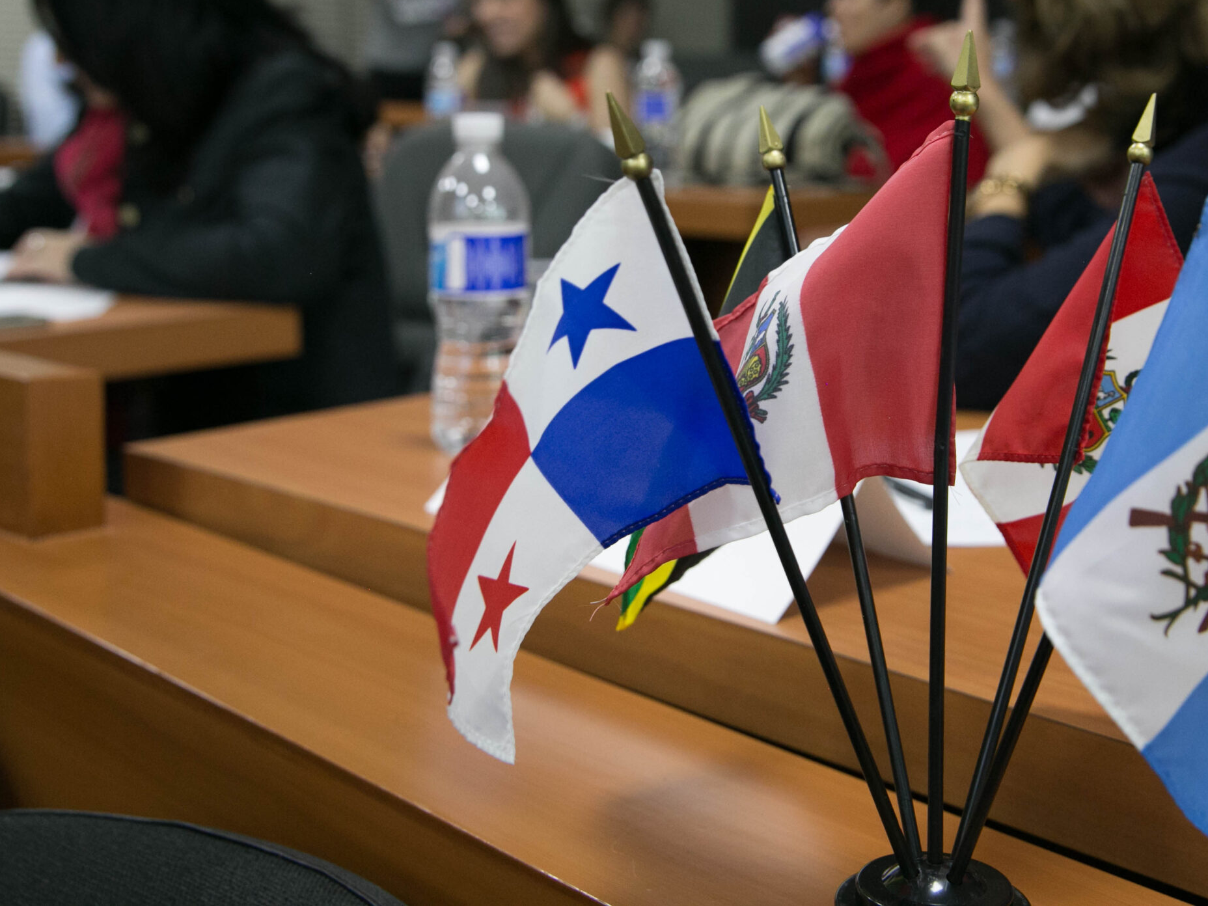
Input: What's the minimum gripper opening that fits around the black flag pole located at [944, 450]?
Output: 5 mm.
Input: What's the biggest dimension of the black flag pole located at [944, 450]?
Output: 279 mm.
